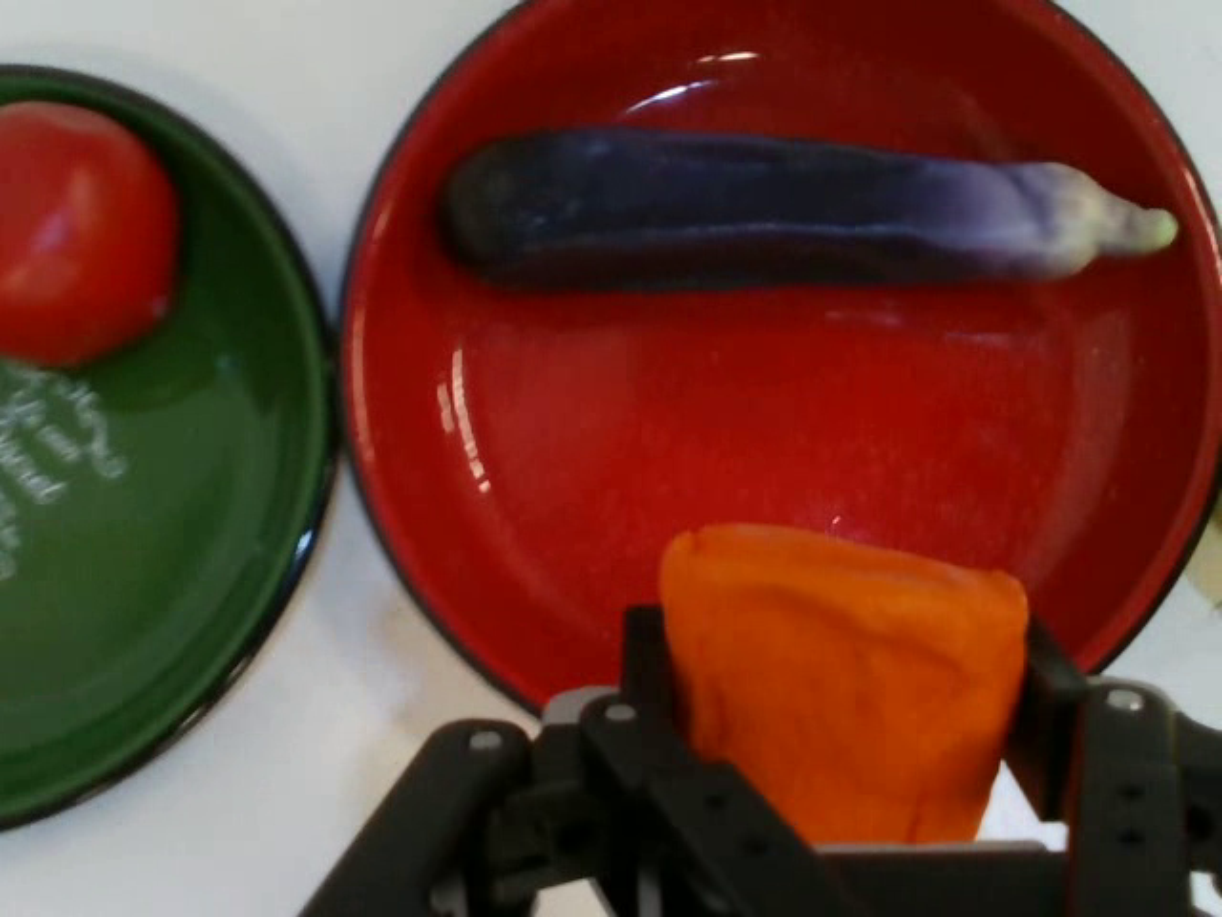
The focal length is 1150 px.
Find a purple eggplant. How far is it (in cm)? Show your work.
Pixel: (764, 207)
Endpoints: (441, 207), (1175, 218)
Span in pixels = √((1175 − 441)² + (218 − 207)²) = 734 px
Actual span ≈ 20.5 cm
Depth = focal length × actual span / span in pixels = 1150 × 20.5 / 734 = 32.1 cm
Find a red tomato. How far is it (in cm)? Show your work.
Pixel: (77, 230)
Endpoints: (89, 111), (89, 360)
Span in pixels = 360 − 111 = 249 px
Actual span ≈ 7.0 cm
Depth = focal length × actual span / span in pixels = 1150 × 7.0 / 249 = 32.3 cm
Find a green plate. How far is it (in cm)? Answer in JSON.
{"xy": [170, 612], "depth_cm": 34.7}
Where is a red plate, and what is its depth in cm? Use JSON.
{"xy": [575, 478], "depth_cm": 34.9}
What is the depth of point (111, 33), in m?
0.390
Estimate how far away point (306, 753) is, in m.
0.340
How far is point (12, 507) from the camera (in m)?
0.357
